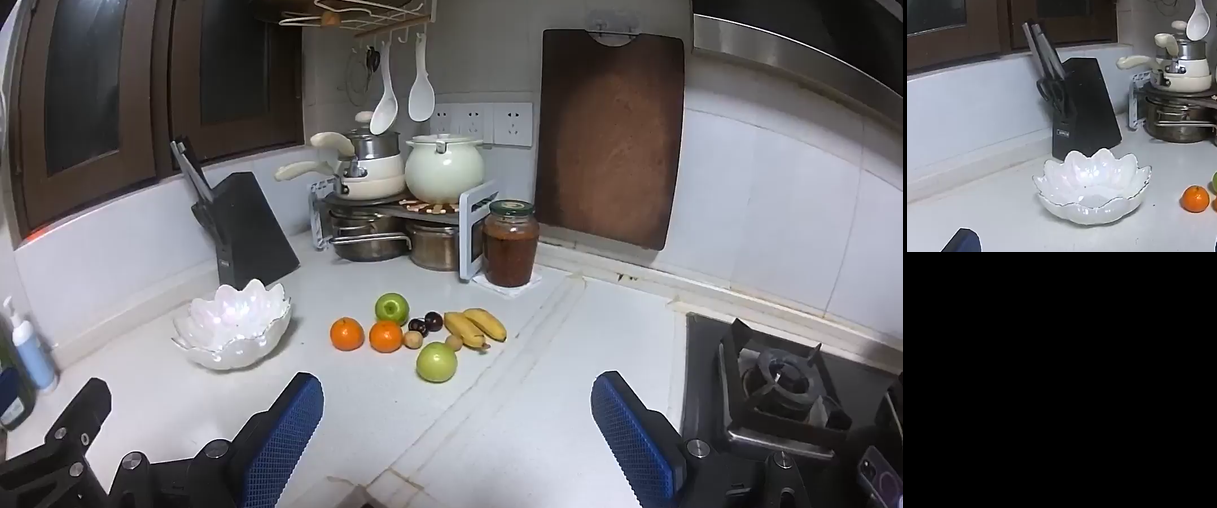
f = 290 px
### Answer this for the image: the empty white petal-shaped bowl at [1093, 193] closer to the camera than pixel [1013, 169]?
Yes

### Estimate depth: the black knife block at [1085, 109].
624 mm

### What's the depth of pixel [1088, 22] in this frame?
793 mm

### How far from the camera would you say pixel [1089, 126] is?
642 mm

